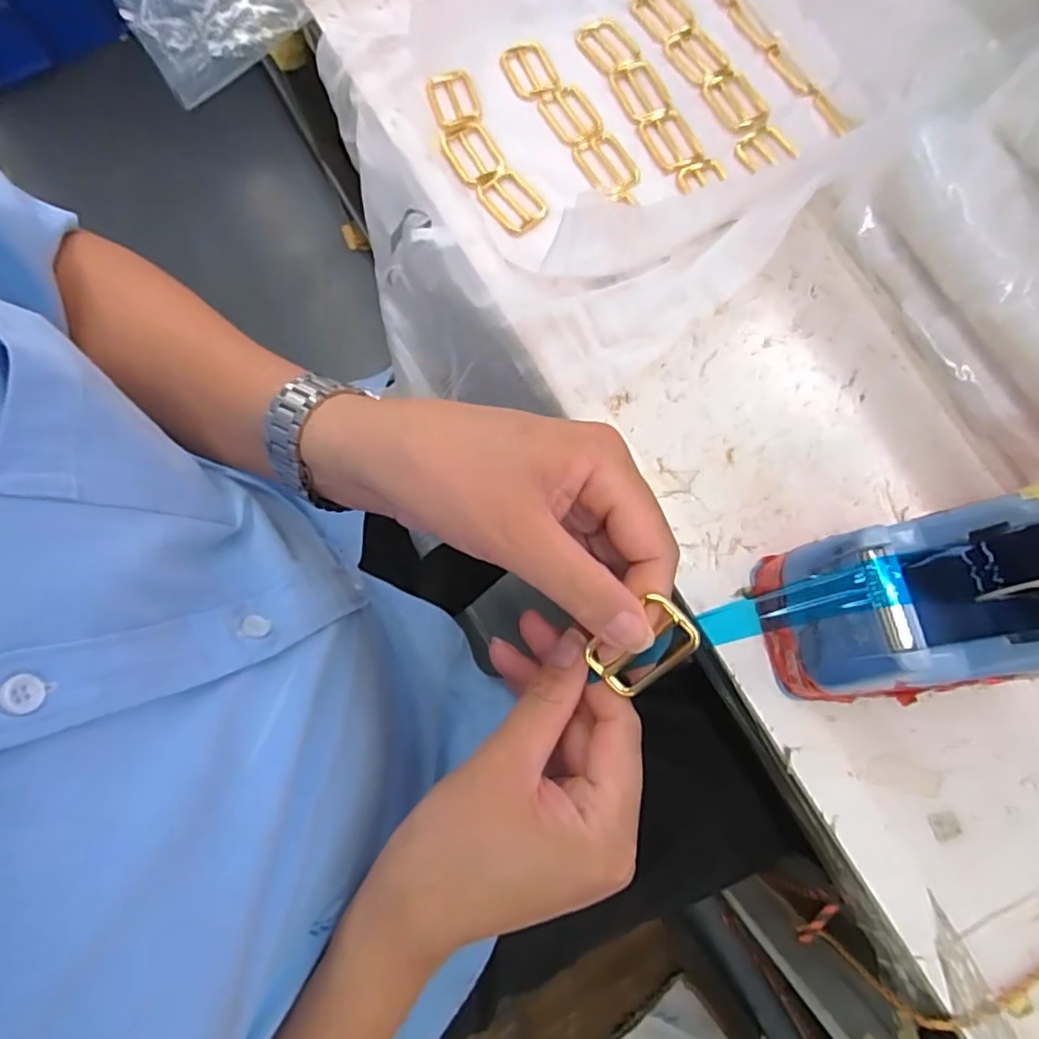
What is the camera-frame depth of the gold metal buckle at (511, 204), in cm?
39.2
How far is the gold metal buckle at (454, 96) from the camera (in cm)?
41.6
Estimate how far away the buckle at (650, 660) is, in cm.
25.2
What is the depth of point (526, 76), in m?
0.42
